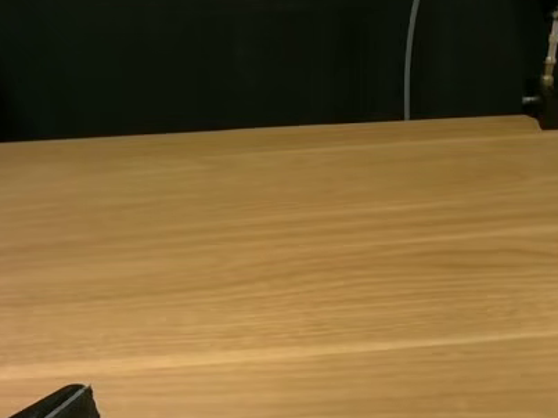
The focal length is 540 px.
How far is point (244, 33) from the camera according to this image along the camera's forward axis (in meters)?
0.659

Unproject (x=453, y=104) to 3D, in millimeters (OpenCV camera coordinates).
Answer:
(226, -135, 681)

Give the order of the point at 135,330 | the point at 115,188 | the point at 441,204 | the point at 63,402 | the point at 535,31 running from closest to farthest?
the point at 63,402, the point at 135,330, the point at 441,204, the point at 115,188, the point at 535,31

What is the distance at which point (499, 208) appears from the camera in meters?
0.421

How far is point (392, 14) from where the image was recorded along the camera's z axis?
638mm

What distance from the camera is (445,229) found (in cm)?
40.2

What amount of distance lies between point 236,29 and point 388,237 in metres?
0.371

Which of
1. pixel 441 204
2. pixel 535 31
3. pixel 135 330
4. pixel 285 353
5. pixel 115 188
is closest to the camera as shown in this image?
pixel 285 353

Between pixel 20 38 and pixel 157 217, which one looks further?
pixel 20 38

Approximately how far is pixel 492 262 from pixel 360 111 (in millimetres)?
379

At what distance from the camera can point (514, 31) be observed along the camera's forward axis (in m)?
0.632

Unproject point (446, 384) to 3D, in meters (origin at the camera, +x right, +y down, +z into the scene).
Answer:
(0.088, 0.092, 0.275)

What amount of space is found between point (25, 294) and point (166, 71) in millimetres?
377

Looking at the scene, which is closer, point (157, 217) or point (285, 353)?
point (285, 353)

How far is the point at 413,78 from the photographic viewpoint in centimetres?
67.0

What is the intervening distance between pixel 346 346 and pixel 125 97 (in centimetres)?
50.4

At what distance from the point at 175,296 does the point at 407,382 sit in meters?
0.163

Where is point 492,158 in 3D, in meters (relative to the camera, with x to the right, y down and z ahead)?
(0.204, -0.049, 0.500)

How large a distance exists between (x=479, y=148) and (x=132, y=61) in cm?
42.2

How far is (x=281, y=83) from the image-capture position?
68.7 centimetres

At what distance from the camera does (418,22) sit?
63.8 centimetres

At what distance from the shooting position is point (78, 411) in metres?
0.079

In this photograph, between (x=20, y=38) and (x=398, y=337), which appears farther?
(x=20, y=38)
